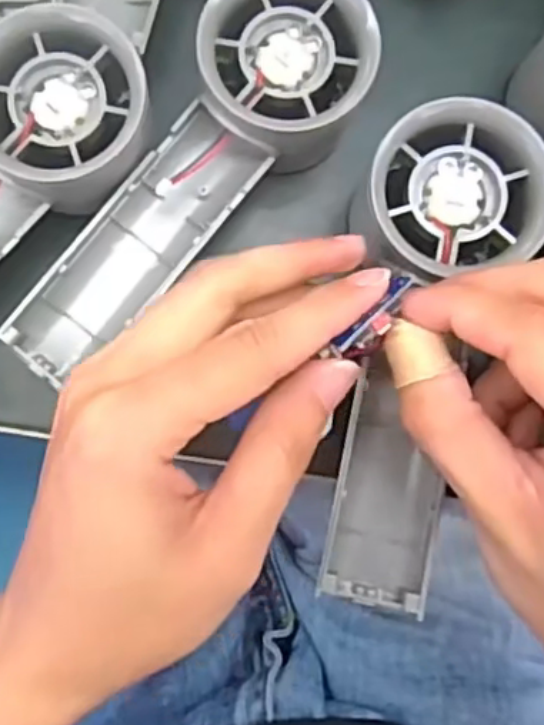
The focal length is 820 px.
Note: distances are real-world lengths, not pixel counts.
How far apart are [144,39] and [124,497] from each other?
161 millimetres

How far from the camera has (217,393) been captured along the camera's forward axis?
215 millimetres

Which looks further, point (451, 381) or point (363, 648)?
point (363, 648)

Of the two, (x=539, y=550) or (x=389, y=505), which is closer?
(x=539, y=550)

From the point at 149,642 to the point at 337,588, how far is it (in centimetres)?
6.9

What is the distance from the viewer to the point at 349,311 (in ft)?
0.750

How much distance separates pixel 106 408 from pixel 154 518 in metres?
0.030

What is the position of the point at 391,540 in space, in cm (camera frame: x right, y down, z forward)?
(3.8, 5.6, 27.5)

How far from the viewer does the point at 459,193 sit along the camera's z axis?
0.872ft

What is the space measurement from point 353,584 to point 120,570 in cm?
8.8

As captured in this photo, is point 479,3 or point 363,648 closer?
point 479,3

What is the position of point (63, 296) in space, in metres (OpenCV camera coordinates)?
(-0.071, -0.023, 0.276)

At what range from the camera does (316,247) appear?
244 mm

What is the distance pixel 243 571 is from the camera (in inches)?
8.88

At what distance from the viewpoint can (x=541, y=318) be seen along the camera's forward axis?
0.697 feet

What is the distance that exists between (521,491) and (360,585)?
0.068m

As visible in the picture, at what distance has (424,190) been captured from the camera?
26.5 cm

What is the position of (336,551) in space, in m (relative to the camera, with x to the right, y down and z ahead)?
(0.020, 0.059, 0.273)

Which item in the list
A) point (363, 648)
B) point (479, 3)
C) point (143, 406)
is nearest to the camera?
point (143, 406)

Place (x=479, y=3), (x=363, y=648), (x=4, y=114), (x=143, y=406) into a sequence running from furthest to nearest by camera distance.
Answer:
1. (x=363, y=648)
2. (x=479, y=3)
3. (x=4, y=114)
4. (x=143, y=406)

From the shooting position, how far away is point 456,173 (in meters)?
0.265

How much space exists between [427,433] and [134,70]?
14.1 centimetres

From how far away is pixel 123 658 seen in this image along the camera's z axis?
0.228 metres
